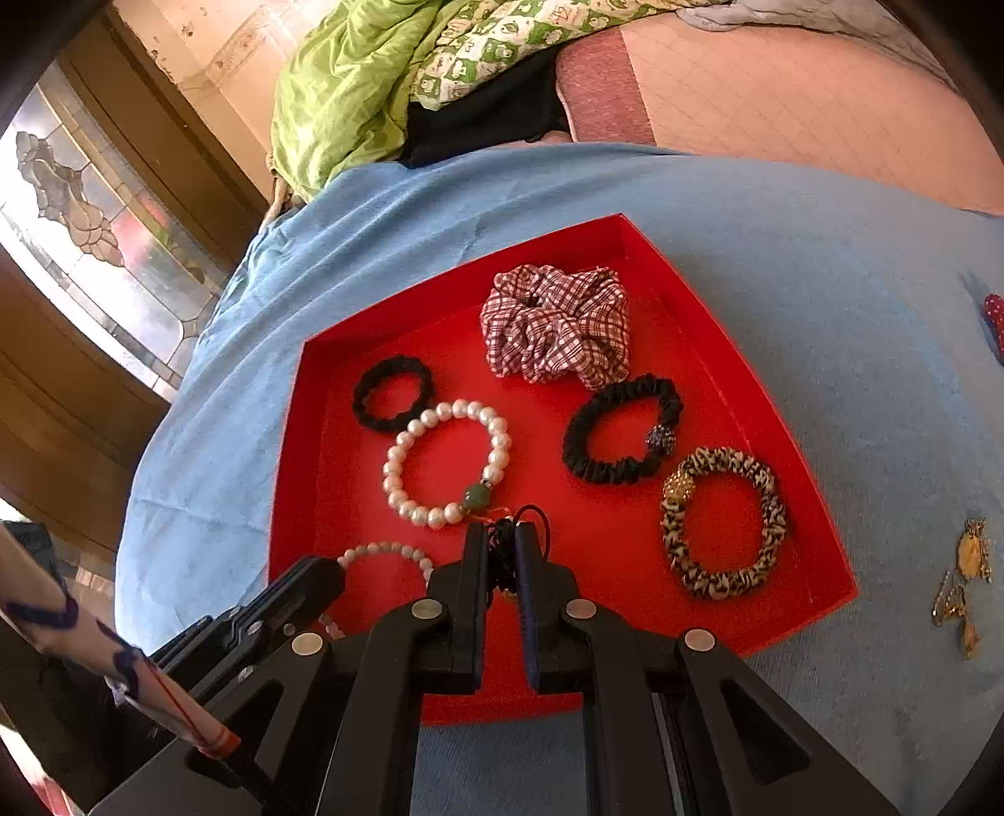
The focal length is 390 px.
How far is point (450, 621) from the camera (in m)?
0.077
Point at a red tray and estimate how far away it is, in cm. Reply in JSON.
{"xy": [816, 503], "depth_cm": 9.7}
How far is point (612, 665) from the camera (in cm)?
6.0
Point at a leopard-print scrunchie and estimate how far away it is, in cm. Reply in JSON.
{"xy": [725, 521], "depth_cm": 13.3}
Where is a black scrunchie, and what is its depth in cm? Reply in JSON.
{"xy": [622, 430], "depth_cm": 17.1}
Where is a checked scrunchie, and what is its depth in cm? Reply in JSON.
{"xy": [556, 330], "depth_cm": 17.1}
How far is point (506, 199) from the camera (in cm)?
32.9
